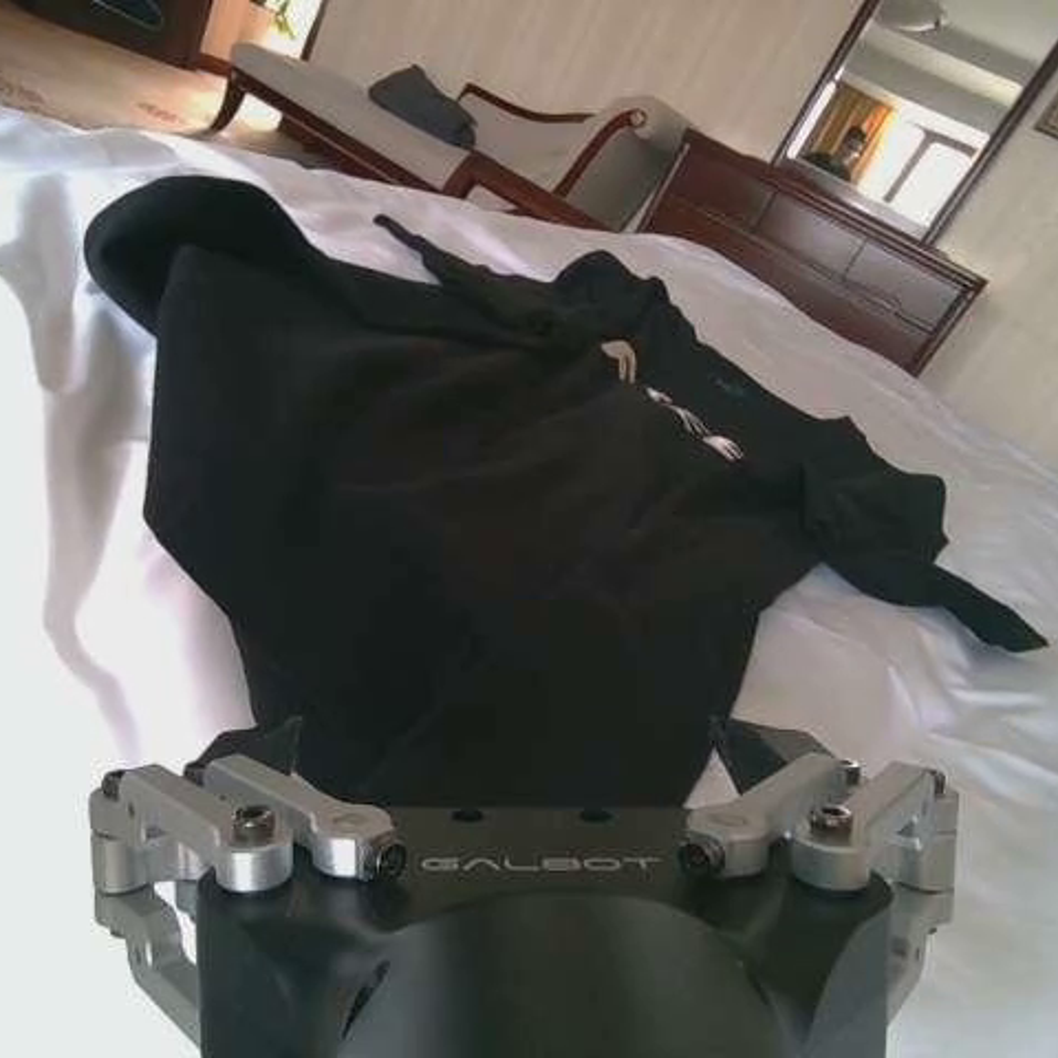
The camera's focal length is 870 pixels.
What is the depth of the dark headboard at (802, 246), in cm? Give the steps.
Real span: about 111.5 cm
Endpoints: (669, 176), (952, 326)
Span in the image = sqrt((952 - 669)^2 + (326 - 176)^2) = 320 px
Depth = focal length * real span / span in the image = 870 * 111.5 / 320 = 303.1 cm
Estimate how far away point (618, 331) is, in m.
0.671
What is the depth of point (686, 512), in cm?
44.8
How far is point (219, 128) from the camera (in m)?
3.834
